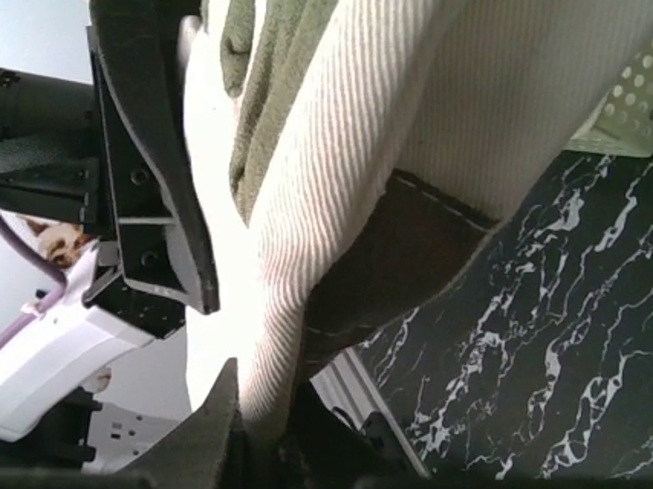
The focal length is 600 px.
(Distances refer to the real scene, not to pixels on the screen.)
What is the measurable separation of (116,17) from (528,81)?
0.14 metres

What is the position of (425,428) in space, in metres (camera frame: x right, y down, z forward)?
(0.107, 0.200, 0.647)

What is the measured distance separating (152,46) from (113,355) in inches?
9.71

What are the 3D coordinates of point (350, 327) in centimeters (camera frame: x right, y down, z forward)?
(0.5, 1.7, 12.0)

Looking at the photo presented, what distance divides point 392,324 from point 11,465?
0.47 m

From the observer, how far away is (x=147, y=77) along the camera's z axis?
195 millimetres

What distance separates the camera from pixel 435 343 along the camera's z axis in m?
0.68

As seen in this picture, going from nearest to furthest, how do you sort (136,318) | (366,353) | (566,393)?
(136,318) → (566,393) → (366,353)

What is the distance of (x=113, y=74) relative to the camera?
0.628 ft

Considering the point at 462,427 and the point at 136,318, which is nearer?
the point at 136,318

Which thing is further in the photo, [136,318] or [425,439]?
[425,439]

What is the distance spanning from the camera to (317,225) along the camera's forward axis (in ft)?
0.30

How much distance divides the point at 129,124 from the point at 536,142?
0.12 m

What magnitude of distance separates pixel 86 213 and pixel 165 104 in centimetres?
14.0

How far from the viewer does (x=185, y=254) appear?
0.17 meters

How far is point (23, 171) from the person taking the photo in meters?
0.28

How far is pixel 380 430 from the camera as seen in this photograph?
2.332ft

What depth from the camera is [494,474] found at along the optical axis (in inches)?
21.50

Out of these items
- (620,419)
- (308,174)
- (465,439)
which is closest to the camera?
(308,174)

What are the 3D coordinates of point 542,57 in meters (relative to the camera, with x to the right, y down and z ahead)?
(0.037, -0.032, 0.109)

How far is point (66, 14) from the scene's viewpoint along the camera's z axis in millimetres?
645

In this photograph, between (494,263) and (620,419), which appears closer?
(620,419)

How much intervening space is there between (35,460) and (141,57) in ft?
1.27
